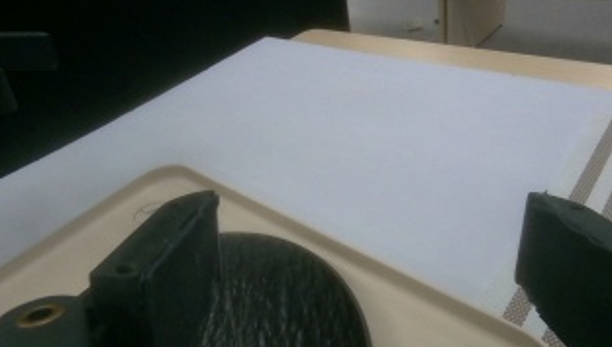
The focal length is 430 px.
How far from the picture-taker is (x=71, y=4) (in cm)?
102.7

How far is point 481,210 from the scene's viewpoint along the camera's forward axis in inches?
11.96

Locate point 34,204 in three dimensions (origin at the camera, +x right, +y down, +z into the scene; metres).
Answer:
(-0.262, 0.031, 0.424)

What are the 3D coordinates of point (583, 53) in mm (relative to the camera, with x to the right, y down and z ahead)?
(1211, -523, 1801)

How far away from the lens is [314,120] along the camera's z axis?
45.1 cm

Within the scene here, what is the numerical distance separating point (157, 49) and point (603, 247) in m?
1.241

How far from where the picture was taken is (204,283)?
8.6 centimetres

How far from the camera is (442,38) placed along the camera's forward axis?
5.685 ft

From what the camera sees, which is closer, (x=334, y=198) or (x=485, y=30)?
(x=334, y=198)

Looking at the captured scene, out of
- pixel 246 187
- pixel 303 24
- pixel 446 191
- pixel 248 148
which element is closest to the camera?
pixel 446 191

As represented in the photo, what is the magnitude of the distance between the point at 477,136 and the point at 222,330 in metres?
0.271

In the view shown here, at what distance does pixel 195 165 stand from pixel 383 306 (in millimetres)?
248

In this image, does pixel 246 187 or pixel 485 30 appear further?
pixel 485 30

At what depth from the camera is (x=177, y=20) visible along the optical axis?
119.6 cm

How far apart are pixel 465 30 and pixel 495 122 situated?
1.556 meters

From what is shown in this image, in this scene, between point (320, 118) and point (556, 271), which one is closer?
point (556, 271)

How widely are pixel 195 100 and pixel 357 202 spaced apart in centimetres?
29.3

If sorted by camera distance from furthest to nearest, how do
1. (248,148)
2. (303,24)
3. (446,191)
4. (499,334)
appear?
(303,24) > (248,148) > (446,191) > (499,334)

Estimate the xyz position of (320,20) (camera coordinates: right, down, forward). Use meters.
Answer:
(0.050, -0.502, 1.413)

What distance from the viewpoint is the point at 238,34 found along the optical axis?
4.368 feet

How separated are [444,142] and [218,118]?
25.3 centimetres

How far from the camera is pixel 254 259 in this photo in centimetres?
27.4

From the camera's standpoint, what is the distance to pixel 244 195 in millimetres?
354
